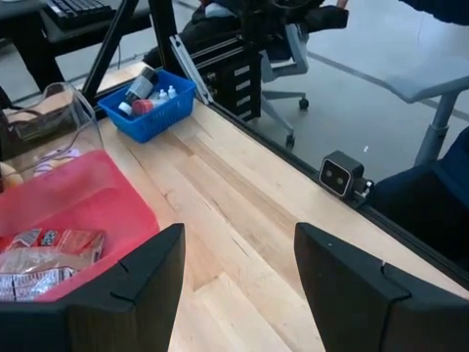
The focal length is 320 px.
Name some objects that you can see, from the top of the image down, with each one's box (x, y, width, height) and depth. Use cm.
gray office chair: [261, 24, 48, 125], 150.7 cm
blue plastic basket: [98, 70, 97, 73], 54.2 cm
small black camera: [320, 151, 46, 47], 40.5 cm

